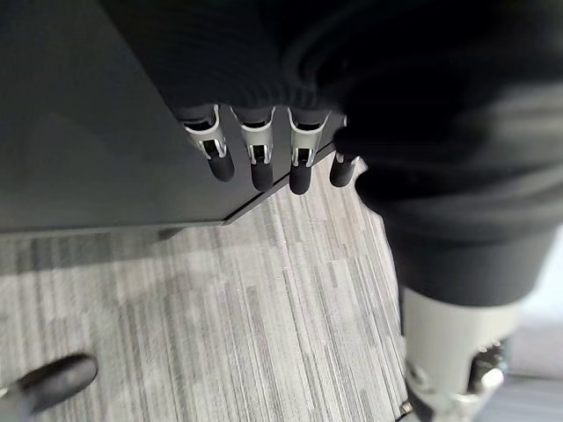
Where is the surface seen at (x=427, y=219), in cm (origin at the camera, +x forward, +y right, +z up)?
(6.0, 3.1, 0.1)

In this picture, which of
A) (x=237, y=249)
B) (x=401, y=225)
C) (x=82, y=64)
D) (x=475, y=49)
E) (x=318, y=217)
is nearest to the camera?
(x=475, y=49)

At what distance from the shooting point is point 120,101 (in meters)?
0.163

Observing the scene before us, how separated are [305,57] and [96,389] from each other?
0.627 meters

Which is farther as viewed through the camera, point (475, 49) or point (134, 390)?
point (134, 390)

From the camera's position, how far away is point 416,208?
0.199 feet

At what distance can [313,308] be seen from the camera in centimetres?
81.3

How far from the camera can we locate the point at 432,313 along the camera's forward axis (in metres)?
0.073

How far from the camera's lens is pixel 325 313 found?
32.82 inches

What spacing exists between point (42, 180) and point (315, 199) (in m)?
0.799

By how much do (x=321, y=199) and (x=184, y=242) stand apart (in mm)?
512

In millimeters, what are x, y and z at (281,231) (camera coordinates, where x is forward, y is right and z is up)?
(831, -17, -18)

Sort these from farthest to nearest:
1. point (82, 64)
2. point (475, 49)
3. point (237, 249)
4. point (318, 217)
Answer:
point (318, 217) → point (237, 249) → point (82, 64) → point (475, 49)

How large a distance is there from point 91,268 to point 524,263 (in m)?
0.635

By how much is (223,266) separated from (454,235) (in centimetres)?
66.3

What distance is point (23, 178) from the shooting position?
0.212 metres

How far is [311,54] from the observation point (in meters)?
0.061

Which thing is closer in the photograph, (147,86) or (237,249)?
(147,86)

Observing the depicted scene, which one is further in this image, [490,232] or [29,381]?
[29,381]

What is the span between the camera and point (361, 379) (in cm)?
84.2

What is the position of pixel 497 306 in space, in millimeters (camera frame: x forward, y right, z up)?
(66, 50, -19)

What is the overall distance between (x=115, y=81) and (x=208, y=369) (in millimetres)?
596

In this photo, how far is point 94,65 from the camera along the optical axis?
0.136 meters
